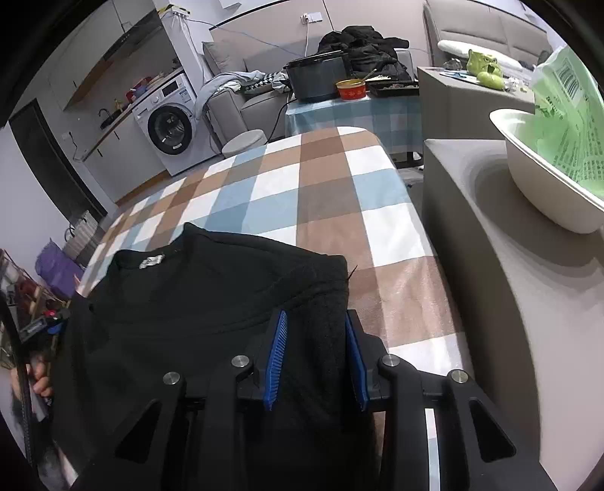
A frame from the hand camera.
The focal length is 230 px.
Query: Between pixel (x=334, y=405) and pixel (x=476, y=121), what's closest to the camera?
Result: pixel (x=334, y=405)
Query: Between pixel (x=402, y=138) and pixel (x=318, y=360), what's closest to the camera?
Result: pixel (x=318, y=360)
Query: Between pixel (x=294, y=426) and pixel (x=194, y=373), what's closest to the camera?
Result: pixel (x=294, y=426)
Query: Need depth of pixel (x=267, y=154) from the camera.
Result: around 36.4 cm
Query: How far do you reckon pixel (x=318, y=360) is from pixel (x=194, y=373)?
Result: around 10.5 cm
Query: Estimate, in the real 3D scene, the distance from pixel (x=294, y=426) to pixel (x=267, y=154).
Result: around 38.6 cm
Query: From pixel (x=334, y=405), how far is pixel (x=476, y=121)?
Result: around 58.7 cm
